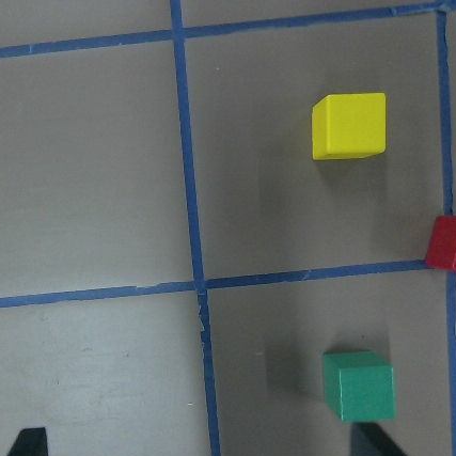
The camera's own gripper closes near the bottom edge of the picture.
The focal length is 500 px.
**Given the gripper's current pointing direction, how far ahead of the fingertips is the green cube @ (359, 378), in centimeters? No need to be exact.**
27 cm

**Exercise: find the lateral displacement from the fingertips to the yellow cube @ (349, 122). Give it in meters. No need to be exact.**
0.15 m right

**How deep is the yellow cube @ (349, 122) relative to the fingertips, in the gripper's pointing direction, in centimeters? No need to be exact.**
28 cm

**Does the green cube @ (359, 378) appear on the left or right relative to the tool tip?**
right

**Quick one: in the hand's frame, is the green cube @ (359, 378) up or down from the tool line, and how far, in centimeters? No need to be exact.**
8 cm down

